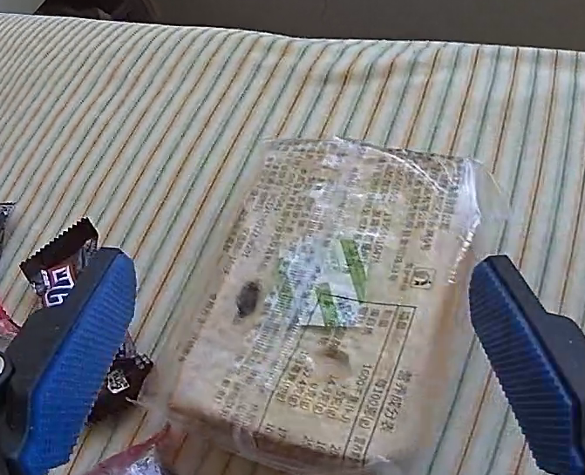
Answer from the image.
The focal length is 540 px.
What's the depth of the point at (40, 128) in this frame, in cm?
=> 27.7 centimetres.
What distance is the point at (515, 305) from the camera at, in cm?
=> 9.5 centimetres.
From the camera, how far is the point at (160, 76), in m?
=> 0.273 metres.
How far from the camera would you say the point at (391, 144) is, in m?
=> 0.221 metres.
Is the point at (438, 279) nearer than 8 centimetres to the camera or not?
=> No.
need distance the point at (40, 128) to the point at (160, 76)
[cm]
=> 7.8 centimetres.
